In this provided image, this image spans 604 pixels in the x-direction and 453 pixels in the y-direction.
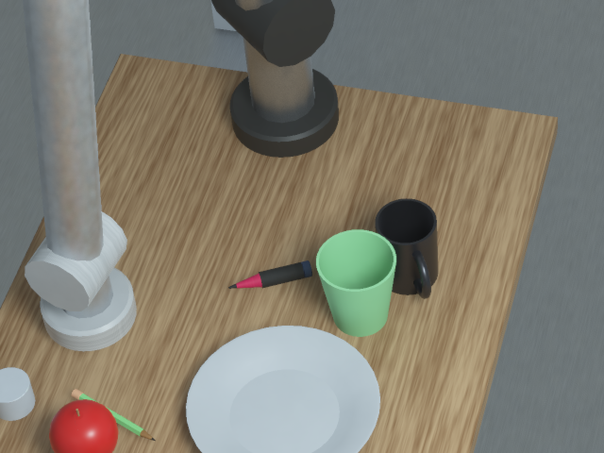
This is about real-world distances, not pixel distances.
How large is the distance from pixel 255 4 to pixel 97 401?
0.47m

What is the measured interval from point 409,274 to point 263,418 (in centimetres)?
22.9

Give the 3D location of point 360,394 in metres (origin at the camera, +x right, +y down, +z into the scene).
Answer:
(0.061, 0.177, 2.043)

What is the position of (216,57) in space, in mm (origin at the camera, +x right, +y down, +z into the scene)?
(-157, -312, 3576)

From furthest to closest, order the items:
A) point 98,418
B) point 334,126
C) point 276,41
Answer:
point 334,126 > point 276,41 > point 98,418

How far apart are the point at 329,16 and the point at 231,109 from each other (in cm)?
19.7

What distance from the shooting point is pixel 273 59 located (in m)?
2.17

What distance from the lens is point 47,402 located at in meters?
2.08

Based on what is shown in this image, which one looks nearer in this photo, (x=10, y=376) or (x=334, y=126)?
(x=10, y=376)

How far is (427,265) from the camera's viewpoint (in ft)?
6.95

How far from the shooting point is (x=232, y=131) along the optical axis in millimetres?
2328

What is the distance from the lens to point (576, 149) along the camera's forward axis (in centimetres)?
336.0

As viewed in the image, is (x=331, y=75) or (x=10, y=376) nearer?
(x=10, y=376)

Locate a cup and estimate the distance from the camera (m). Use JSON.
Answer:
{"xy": [359, 271], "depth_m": 2.123}

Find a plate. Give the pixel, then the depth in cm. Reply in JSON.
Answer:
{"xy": [283, 394], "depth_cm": 206.3}

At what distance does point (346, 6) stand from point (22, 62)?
615 millimetres

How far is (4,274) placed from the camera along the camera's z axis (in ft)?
10.73

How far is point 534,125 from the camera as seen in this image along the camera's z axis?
2.30m

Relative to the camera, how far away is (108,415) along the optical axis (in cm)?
200.1
